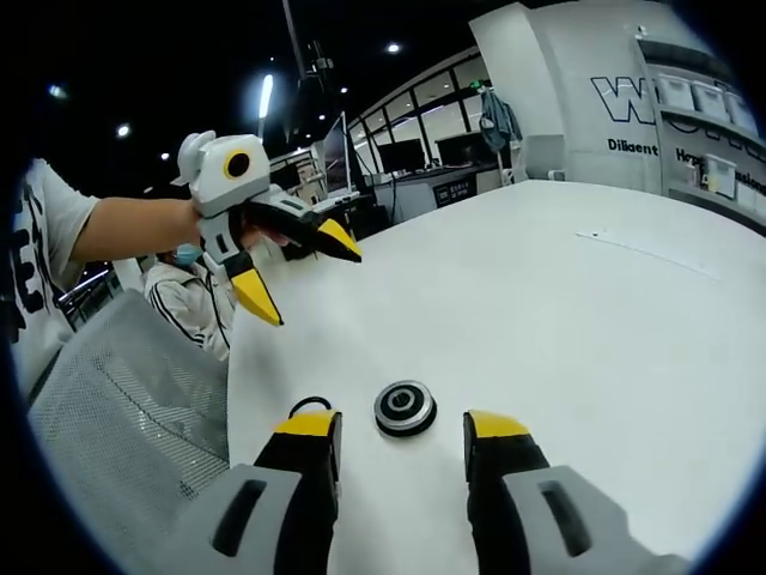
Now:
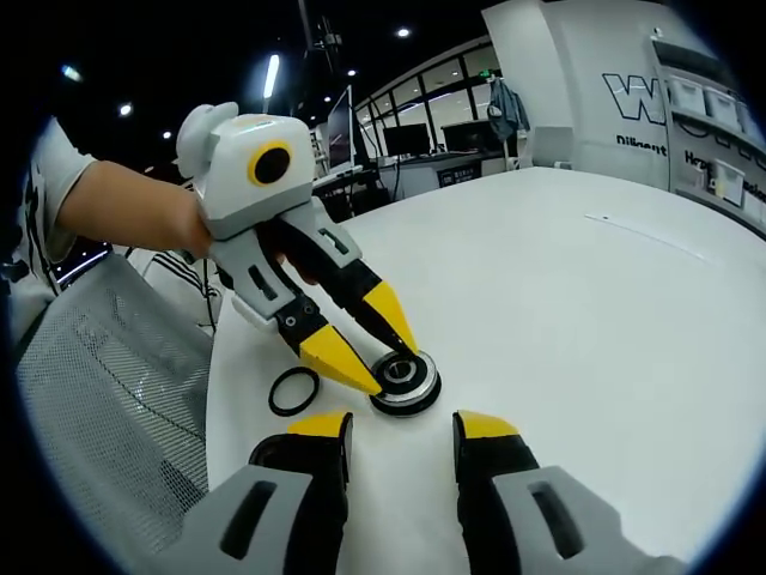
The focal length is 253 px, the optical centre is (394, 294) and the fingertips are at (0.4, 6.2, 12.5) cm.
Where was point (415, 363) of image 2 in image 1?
[414, 393]
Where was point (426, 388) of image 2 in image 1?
[424, 413]
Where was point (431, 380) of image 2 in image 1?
[428, 406]
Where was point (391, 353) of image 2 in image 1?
[393, 385]
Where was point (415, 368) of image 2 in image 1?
[414, 397]
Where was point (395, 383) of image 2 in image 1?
[397, 411]
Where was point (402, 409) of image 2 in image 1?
[404, 431]
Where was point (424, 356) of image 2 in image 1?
[421, 386]
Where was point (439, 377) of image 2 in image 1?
[435, 402]
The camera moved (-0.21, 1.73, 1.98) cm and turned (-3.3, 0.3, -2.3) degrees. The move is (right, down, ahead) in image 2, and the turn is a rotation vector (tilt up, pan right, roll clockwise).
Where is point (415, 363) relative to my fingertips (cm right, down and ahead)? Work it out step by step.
In image 1: (414, 393)
Lens distortion: too large to triangulate
Depth: about 14.3 cm
Right of the camera: about 1.3 cm
Down from the camera: about 4.0 cm
Offset = (right, down, depth) - fingertips = (1.3, 4.0, 14.3) - (0.4, 6.2, 12.5) = (0.9, -2.2, 1.8) cm
If I closed now, would that point be between the fingertips? no
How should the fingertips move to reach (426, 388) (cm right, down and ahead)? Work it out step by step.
In image 1: (424, 413)
Lens distortion: too large to triangulate
Depth: about 13.1 cm
Right of the camera: about 1.8 cm
Down from the camera: about 5.1 cm
Offset = (right, down, depth) - fingertips = (1.8, 5.1, 13.1) - (0.4, 6.2, 12.5) = (1.4, -1.1, 0.6) cm
If I closed now, would that point be between the fingertips? maybe
